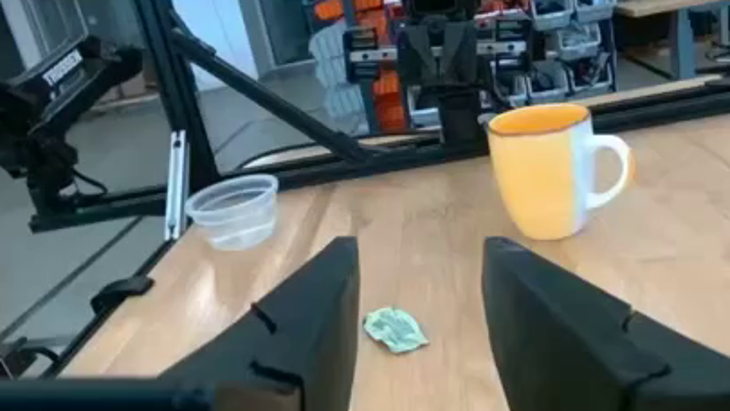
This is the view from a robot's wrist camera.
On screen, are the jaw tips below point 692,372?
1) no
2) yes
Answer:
1) no
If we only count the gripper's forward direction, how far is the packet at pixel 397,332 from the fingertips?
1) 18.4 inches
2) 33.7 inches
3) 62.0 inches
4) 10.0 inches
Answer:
4) 10.0 inches
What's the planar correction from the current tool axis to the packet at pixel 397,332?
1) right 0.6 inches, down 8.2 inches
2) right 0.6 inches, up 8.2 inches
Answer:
1) right 0.6 inches, down 8.2 inches
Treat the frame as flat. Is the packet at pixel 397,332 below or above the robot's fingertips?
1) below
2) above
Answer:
1) below
